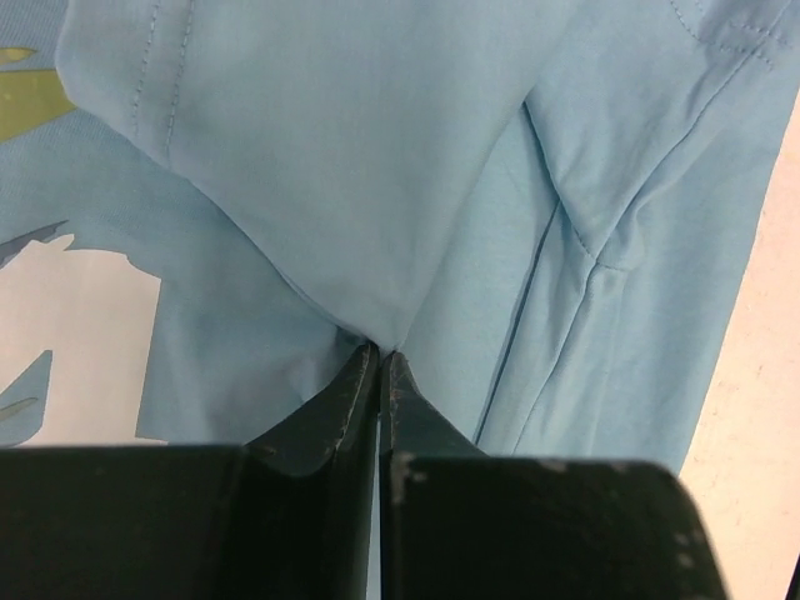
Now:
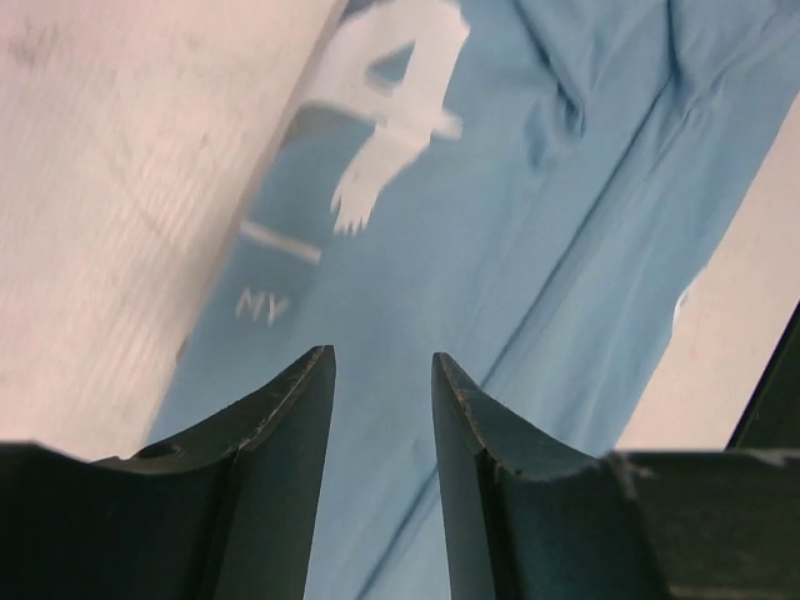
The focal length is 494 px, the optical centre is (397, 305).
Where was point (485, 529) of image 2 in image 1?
on the gripper
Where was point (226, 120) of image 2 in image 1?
out of view
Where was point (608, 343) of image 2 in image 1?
out of view
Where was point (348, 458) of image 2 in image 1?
out of view
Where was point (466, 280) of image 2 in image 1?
out of view
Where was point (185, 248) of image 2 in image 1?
out of view
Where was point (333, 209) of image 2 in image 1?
out of view
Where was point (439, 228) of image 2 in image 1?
hidden
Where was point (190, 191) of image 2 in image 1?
out of view
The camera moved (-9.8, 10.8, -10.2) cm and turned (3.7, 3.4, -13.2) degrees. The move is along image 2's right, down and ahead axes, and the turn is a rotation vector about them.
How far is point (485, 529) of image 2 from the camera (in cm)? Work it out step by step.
In image 1: it moves with the camera, so can't triangulate
Estimated depth ≈ 5.5 cm
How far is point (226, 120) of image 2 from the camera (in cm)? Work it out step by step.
In image 1: out of view, so can't triangulate
Estimated depth ≈ 20.6 cm
